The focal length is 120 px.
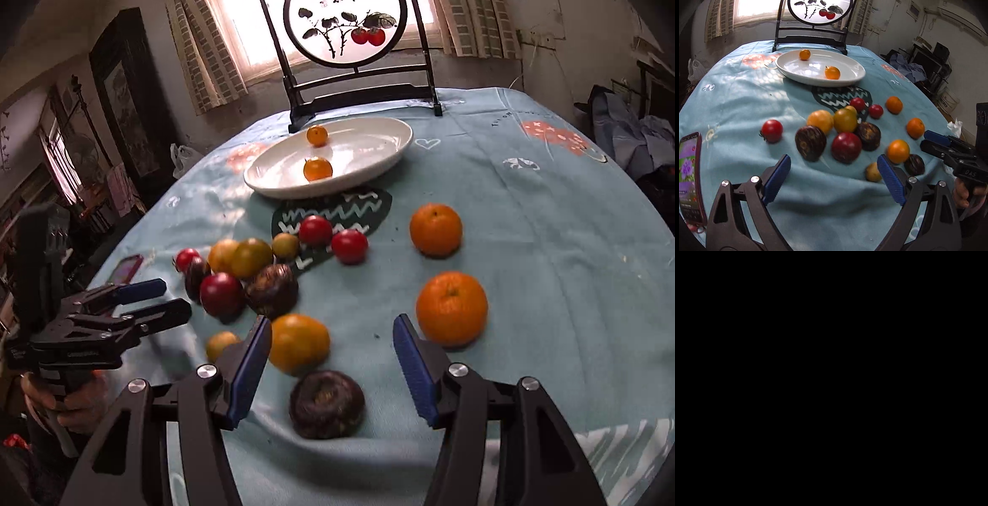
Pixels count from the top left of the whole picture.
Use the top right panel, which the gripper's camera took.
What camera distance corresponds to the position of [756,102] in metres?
0.186

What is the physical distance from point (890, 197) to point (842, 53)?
0.615 meters

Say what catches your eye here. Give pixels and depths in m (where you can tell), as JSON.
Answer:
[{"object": "large red tomato", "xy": [846, 148], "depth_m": 0.135}, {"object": "phone", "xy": [689, 178]}, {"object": "white oval plate", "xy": [849, 64], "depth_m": 0.369}]

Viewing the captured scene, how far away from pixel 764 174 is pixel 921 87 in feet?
4.039

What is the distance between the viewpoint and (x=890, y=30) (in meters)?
1.019

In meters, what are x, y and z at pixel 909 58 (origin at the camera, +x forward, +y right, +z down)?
(1.248, 1.072, -0.912)

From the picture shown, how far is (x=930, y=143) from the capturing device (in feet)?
0.391

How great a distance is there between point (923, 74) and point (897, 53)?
0.410 metres

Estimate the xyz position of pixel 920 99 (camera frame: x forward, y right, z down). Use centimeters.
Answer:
(37.5, 34.9, -9.4)

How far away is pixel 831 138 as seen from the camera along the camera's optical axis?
0.578ft

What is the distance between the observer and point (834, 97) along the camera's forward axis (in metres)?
0.244

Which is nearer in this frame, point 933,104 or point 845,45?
point 933,104

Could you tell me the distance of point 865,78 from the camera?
36.1cm

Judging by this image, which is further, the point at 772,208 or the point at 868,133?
the point at 868,133

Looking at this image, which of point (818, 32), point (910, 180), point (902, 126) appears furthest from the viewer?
point (818, 32)

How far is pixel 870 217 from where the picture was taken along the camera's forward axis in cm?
10.3

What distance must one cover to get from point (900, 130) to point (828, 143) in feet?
0.537

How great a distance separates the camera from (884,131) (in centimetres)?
21.5
